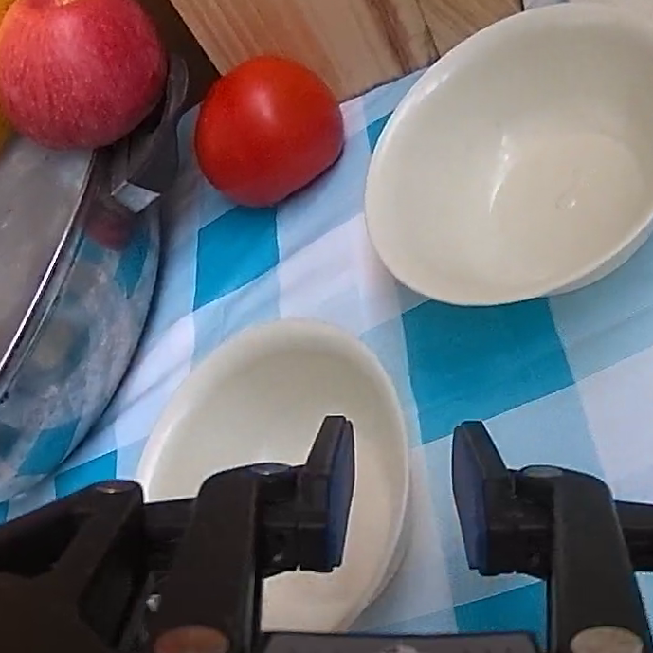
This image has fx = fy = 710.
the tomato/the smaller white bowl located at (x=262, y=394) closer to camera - The smaller white bowl.
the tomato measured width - 6.9 cm.
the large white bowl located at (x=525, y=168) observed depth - 26.2 cm.
